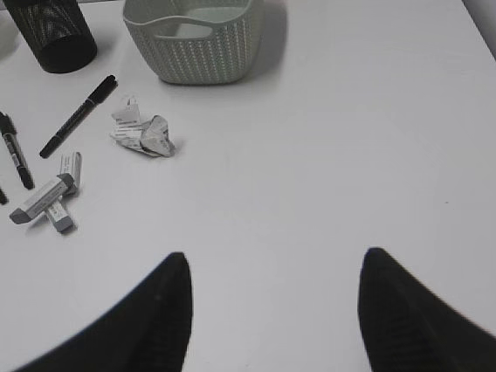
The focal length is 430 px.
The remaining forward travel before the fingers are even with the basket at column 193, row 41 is 40.0 cm.
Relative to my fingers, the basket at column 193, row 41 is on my left.
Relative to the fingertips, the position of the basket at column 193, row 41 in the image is higher.
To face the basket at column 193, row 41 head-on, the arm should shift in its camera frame up.
